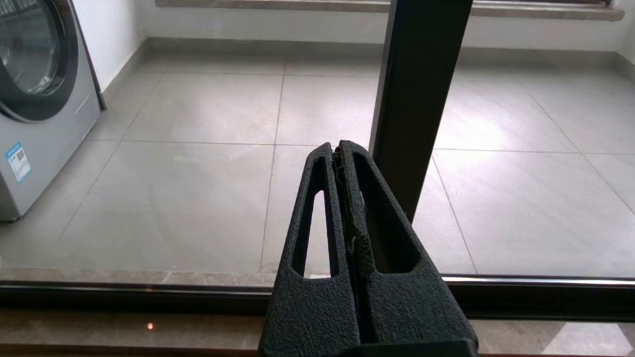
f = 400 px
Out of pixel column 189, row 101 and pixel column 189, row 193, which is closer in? Pixel column 189, row 193
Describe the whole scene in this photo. A black gripper points toward a dark-framed glass partition. Beyond it is a mostly empty space with a grey tiled floor and white walls, and a front-loading washing machine stands at the left.
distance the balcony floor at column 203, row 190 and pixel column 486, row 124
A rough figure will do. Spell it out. One hundred twenty-nine centimetres
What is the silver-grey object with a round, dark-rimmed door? It is a front-loading washing machine.
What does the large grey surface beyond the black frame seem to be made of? Ceramic or stone tiles
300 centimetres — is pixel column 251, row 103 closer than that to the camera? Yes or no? Yes
